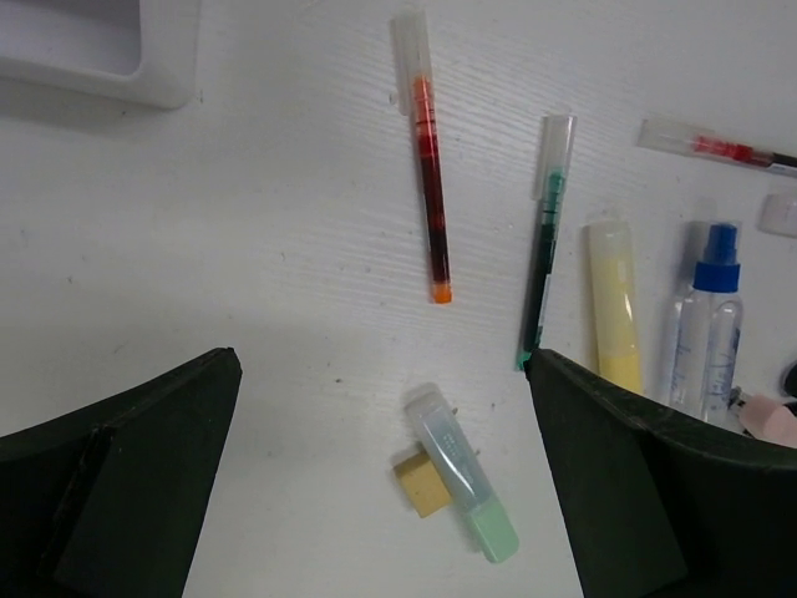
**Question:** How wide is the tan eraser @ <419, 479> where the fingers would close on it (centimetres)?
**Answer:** 2.1 centimetres.

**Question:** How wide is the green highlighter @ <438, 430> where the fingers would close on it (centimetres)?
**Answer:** 2.3 centimetres.

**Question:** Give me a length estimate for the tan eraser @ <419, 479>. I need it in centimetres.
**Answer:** 3.6 centimetres.

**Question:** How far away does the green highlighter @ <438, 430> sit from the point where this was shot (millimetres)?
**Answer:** 277 millimetres.

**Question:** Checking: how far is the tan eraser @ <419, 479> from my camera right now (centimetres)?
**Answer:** 27.8 centimetres.

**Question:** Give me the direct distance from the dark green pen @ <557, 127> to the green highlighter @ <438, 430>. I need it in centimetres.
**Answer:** 17.7 centimetres.

